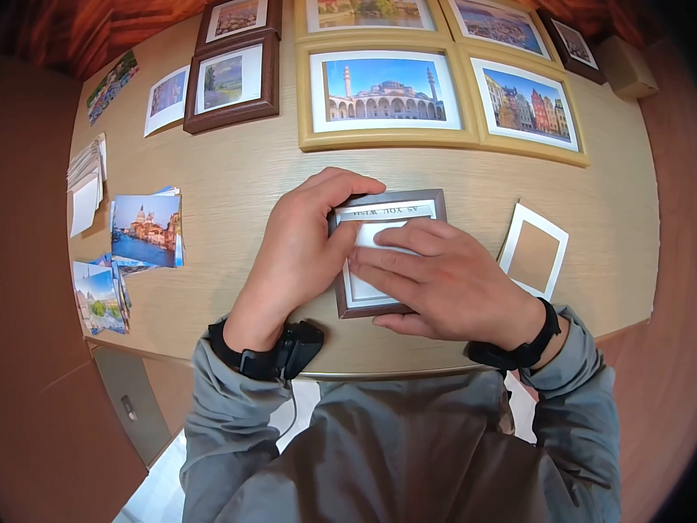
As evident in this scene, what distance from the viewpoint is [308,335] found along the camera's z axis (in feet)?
0.826

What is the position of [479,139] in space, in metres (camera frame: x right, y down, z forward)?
(0.146, -0.133, 0.247)

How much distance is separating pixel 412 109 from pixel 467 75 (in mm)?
87

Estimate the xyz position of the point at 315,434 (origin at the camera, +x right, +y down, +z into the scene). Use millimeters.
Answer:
(-37, 215, 283)

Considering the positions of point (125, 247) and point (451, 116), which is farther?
point (125, 247)

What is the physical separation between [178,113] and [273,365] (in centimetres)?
32.6

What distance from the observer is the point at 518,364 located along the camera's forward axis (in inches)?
8.90

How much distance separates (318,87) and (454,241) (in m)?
0.220

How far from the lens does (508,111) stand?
0.249 metres

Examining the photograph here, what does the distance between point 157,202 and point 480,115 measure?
0.412 meters

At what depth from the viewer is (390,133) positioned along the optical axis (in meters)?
0.254

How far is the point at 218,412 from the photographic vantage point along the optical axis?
0.234 metres

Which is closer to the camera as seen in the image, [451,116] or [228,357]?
[228,357]

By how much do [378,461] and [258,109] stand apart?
38.9cm

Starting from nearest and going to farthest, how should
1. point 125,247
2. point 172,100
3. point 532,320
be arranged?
1. point 532,320
2. point 172,100
3. point 125,247

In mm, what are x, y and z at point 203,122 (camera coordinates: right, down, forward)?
(-167, -166, 251)

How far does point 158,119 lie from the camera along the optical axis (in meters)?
0.261

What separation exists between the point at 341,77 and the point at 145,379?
79.6 cm

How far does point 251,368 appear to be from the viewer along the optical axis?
0.748ft

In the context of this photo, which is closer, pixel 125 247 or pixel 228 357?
pixel 228 357

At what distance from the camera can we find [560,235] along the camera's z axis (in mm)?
266

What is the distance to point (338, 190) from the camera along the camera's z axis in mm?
214

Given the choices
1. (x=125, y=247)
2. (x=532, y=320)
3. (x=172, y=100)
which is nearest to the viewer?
(x=532, y=320)
